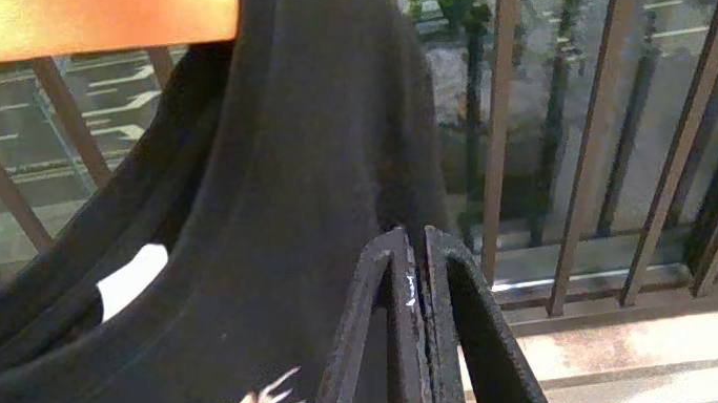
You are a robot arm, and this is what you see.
Query: Work out how far the point at column 542, row 316 is from the camera's viewpoint. I need it in m.
Result: 1.195 m
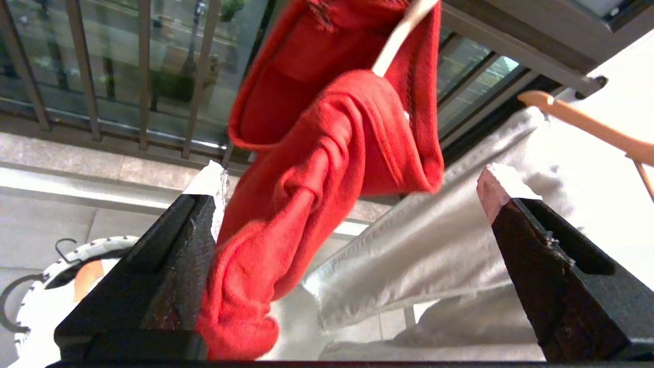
Query: Work out how far the point at column 133, row 183 is from the camera's viewpoint. I need it in m.
Result: 1.029 m
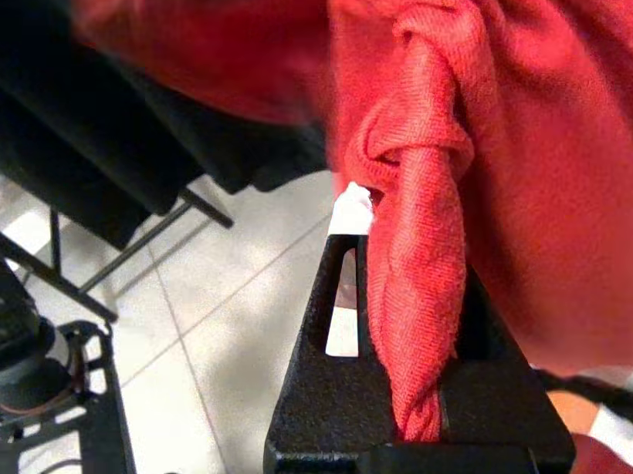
Query: Work out how far the point at column 88, row 419 is from the camera's viewpoint. I need it in m.
Result: 0.554 m
